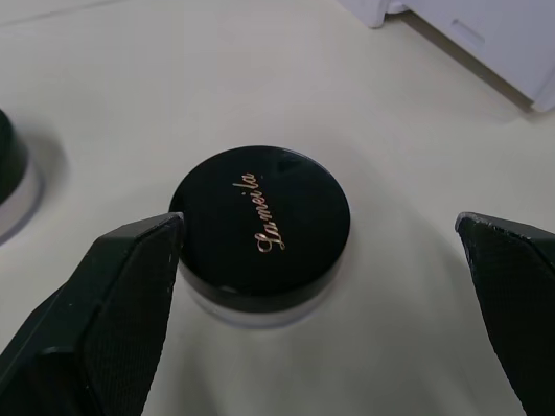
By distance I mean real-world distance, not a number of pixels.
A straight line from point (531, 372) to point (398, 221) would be 8cm long.
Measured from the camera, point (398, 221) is 15cm away.
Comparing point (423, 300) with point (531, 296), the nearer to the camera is point (531, 296).
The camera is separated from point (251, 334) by 12cm.
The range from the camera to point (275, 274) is 10cm.
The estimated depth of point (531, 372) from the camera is 7cm.
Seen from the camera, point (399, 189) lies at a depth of 16cm.
